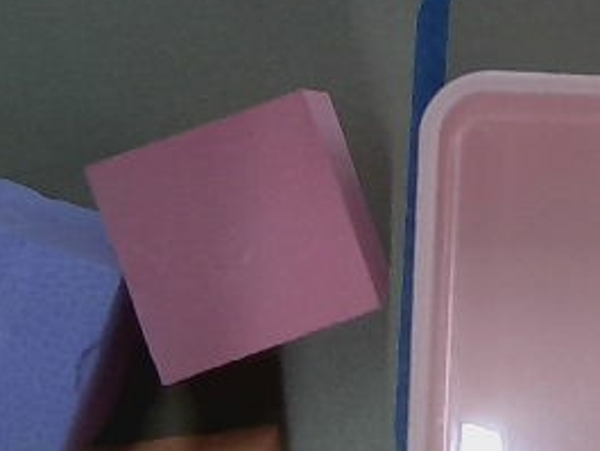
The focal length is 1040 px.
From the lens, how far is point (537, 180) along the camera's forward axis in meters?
0.320

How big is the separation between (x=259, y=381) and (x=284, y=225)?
0.086 m

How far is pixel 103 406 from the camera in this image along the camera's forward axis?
320 mm

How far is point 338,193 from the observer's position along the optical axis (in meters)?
0.270

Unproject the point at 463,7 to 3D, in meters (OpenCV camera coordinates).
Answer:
(0.052, -0.069, 0.327)

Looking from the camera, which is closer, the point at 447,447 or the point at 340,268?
the point at 340,268

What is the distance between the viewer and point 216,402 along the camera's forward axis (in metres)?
0.343

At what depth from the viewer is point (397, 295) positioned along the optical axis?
13.27 inches

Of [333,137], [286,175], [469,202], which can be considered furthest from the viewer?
[469,202]

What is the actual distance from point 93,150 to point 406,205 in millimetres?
101

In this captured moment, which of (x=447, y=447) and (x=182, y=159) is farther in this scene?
(x=447, y=447)

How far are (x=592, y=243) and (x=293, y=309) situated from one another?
0.107 m

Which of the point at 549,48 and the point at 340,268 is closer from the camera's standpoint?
the point at 340,268

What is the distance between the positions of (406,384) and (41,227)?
0.124 meters

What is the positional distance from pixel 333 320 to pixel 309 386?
0.243ft

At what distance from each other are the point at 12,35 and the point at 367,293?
151mm

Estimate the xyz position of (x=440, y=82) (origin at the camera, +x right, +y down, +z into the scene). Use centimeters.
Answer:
(4.4, -4.5, 32.7)

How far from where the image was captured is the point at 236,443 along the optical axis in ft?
1.075

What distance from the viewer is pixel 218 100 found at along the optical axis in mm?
338

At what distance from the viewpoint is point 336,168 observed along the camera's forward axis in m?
0.280

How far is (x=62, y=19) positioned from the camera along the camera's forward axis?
341 millimetres

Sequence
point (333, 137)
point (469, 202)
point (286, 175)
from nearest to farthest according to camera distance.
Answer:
point (286, 175), point (333, 137), point (469, 202)

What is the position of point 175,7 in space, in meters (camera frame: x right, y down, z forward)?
(-0.039, -0.069, 0.336)
